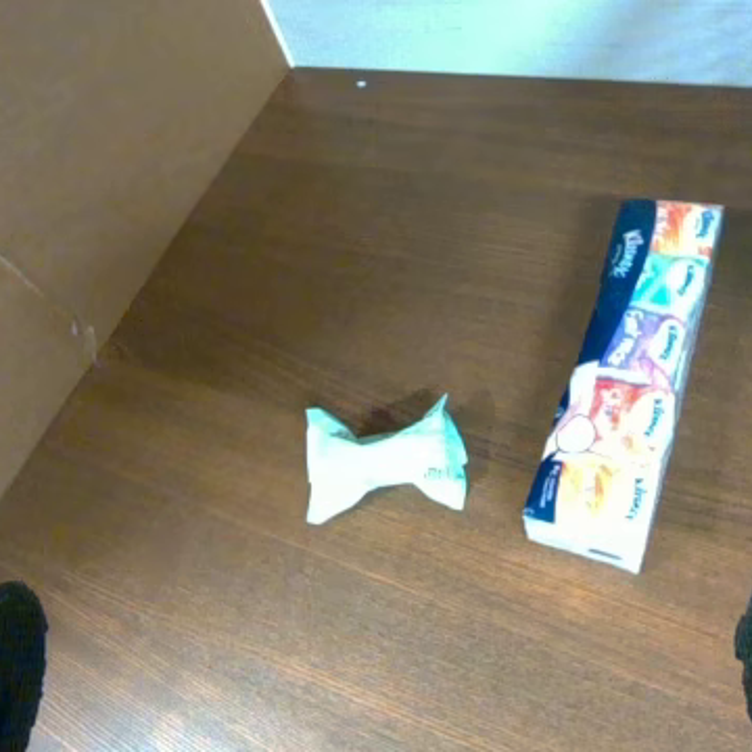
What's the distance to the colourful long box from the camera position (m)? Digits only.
0.406
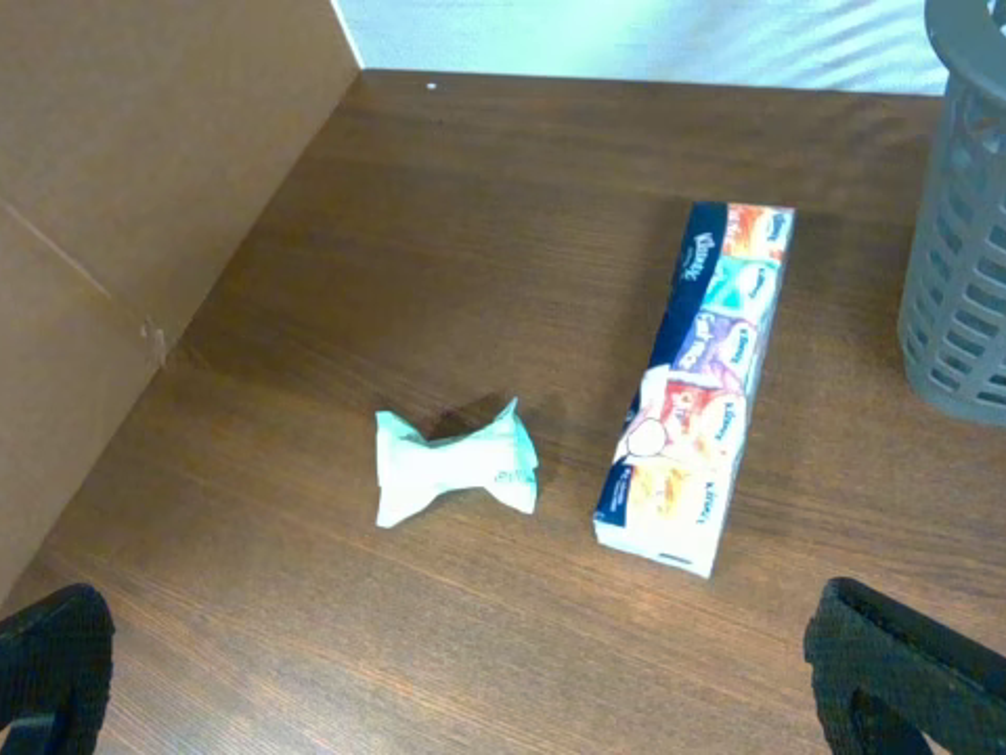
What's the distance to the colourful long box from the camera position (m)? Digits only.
0.404
